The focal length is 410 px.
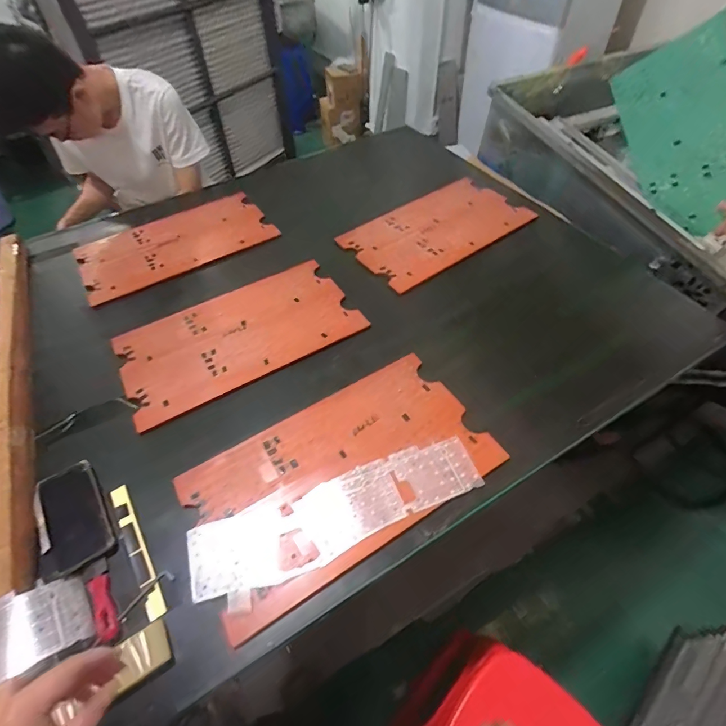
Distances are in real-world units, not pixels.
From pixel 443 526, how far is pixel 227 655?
322mm

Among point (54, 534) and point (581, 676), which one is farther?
point (581, 676)

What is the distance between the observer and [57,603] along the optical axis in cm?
52.5

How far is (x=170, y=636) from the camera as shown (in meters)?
0.516

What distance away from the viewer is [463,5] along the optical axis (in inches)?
70.59

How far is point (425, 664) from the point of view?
1.109 metres

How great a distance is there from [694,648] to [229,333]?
1.238 metres

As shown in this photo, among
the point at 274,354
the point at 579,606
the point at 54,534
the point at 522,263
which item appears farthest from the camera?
the point at 579,606

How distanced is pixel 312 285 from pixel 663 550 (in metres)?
1.199

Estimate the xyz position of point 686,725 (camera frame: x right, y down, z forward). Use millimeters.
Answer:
(613, 687, 773)

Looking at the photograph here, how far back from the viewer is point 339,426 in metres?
0.692

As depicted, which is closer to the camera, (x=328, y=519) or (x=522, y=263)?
(x=328, y=519)

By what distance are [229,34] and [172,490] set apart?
7.924ft

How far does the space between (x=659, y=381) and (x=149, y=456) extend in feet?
2.971

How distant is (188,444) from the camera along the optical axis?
0.720m

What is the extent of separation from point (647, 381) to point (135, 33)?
2.440 m

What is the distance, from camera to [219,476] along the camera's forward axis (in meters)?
0.643

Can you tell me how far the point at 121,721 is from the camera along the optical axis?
0.455m

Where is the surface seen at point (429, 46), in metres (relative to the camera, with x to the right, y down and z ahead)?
(0.307, -1.455, 1.879)

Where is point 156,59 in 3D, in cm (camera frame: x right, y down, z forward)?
(-104.5, -153.8, 206.8)

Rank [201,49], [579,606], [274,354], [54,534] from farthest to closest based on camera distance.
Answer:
1. [201,49]
2. [579,606]
3. [274,354]
4. [54,534]

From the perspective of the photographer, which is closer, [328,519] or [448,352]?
[328,519]

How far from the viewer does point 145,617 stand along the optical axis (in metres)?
0.529
